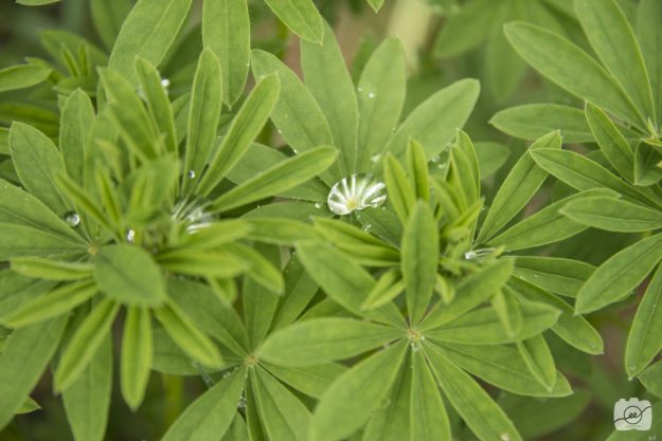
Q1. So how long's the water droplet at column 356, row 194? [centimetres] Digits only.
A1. 1.4

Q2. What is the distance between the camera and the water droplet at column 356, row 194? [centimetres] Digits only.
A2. 28.1

